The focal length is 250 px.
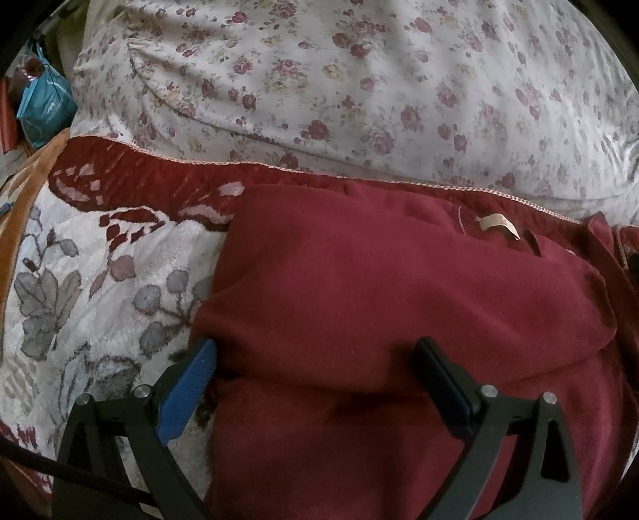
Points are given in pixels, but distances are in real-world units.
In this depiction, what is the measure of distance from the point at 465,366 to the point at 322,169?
0.851ft

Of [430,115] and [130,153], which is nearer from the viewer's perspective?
[430,115]

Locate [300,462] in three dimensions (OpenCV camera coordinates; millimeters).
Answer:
(-7, 79, 76)

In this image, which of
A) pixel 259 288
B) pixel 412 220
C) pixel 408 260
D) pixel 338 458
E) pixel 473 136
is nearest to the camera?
pixel 338 458

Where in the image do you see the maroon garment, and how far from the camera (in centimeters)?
(391,288), 12.4 centimeters

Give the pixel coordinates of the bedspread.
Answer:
[100,280]

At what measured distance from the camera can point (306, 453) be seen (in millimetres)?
79

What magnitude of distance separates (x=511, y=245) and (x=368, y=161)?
184mm

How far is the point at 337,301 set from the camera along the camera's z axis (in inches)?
4.54

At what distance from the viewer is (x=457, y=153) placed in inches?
9.40

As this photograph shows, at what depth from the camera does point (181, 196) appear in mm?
254

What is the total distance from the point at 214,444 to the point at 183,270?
12.4cm

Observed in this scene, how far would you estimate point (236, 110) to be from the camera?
252 mm

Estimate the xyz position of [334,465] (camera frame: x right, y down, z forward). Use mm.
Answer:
(8, 81, 76)

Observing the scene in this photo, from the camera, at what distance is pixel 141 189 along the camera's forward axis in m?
0.25

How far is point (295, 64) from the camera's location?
22.2 cm

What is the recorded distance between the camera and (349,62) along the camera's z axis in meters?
0.21

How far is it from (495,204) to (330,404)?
29.3 cm

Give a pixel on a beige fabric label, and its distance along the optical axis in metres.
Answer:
(497, 222), 0.184 metres

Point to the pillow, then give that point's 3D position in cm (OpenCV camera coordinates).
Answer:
(360,88), at (5.0, -20.5, 22.3)

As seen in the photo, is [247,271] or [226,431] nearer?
[226,431]
